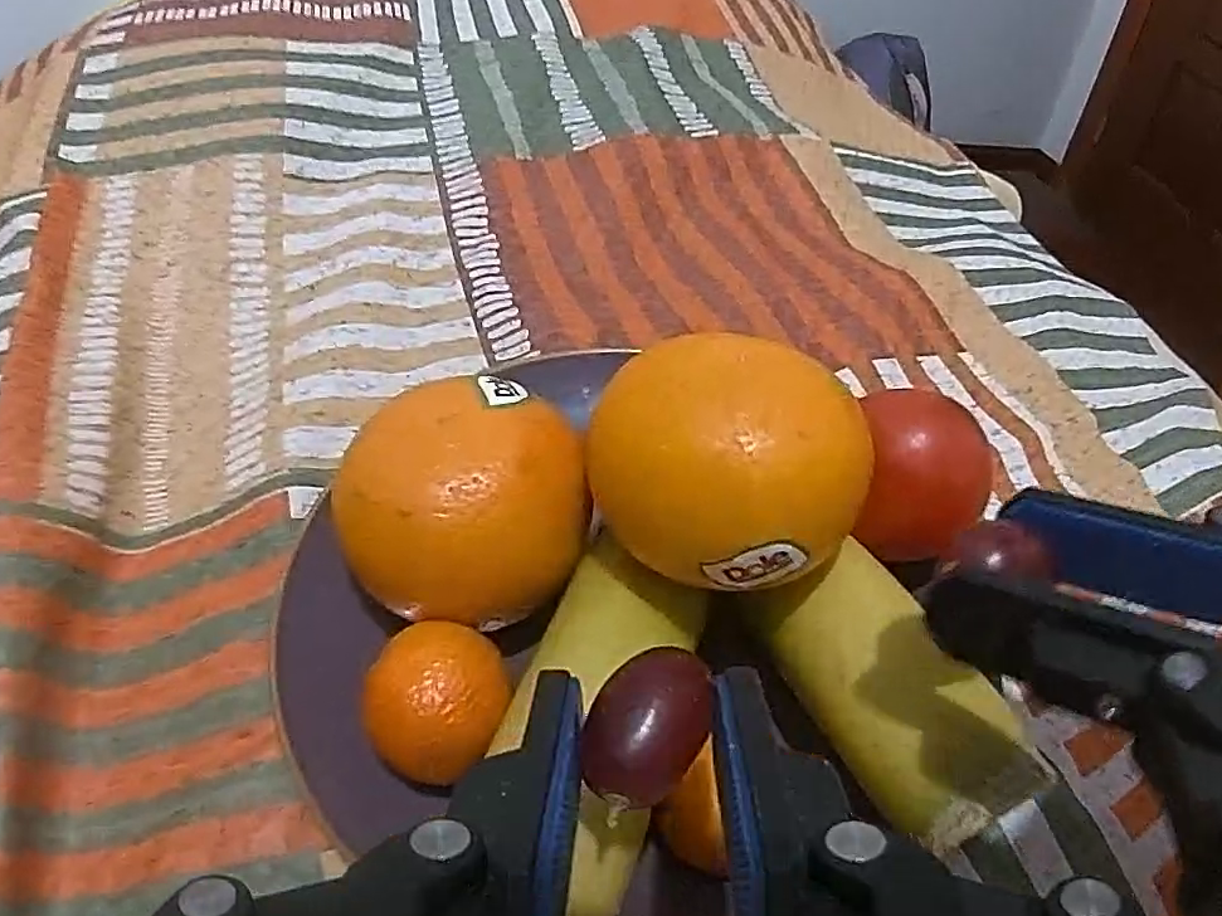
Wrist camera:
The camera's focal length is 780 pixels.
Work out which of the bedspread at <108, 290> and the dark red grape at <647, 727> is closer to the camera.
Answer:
Between the dark red grape at <647, 727> and the bedspread, the nearer to the camera turns out to be the dark red grape.
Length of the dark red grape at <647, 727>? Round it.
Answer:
Physically, the dark red grape at <647, 727> is about 3 cm in length.
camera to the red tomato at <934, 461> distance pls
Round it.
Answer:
The camera is separated from the red tomato at <934, 461> by 19 cm.
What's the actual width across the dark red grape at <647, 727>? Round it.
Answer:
From the image, the width of the dark red grape at <647, 727> is estimated at 2 cm.
